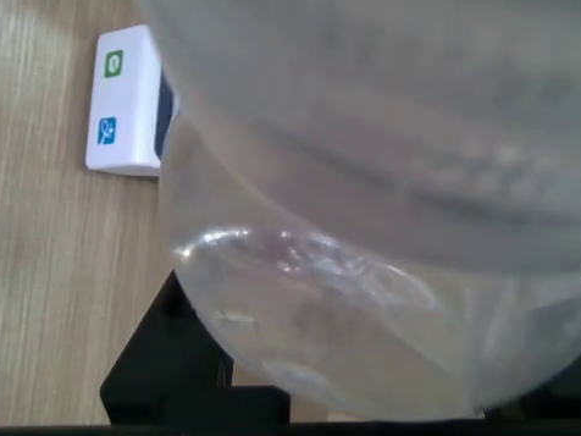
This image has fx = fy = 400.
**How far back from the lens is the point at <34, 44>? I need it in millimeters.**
Roughly 249 millimeters.

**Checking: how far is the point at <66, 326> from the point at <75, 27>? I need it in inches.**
Roughly 7.9 inches.

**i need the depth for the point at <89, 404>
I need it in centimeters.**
Roughly 27.8 centimeters.

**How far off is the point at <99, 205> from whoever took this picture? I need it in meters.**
Roughly 0.286 meters.

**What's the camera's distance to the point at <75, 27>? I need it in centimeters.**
Roughly 26.9 centimeters.

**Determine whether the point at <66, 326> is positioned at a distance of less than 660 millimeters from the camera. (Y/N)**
Y.

